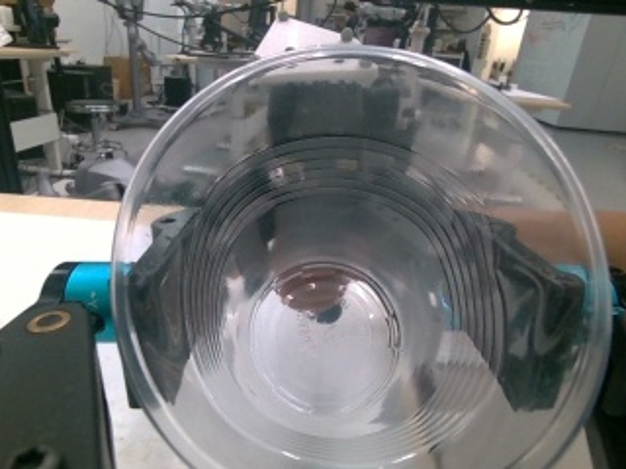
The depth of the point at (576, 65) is 511 cm.
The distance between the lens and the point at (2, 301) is 37 cm.
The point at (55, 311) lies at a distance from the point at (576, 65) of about 625 cm.
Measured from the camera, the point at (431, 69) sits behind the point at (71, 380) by 4 cm.
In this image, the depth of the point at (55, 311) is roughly 8 cm.
